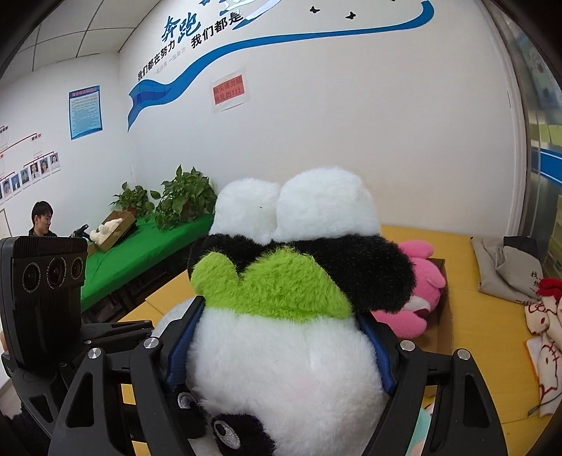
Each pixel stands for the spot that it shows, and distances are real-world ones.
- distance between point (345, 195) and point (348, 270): 36 mm
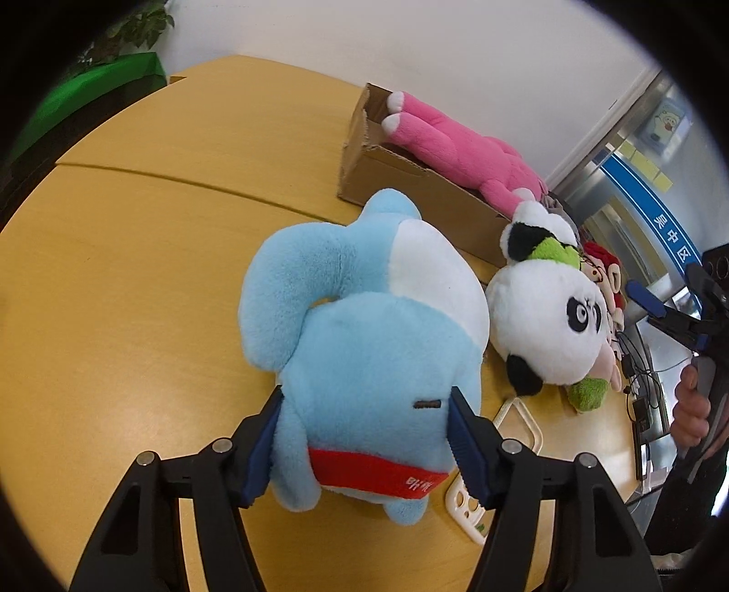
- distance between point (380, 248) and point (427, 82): 947 mm
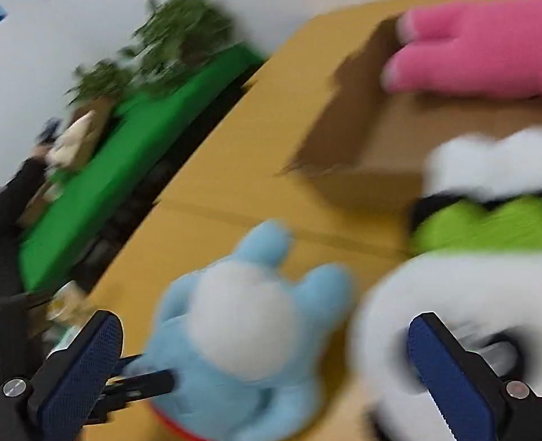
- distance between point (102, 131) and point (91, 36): 913 mm
